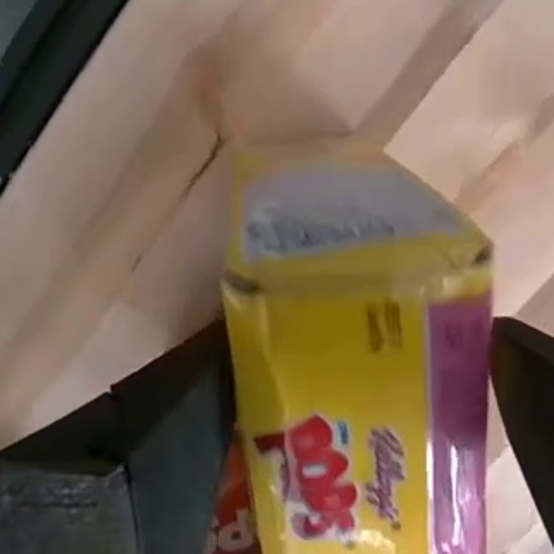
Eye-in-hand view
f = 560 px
whats the distance to the yellow cereal box @ (357,365) from the gripper fingers
Tell me briefly.
=> approx 2.7 cm
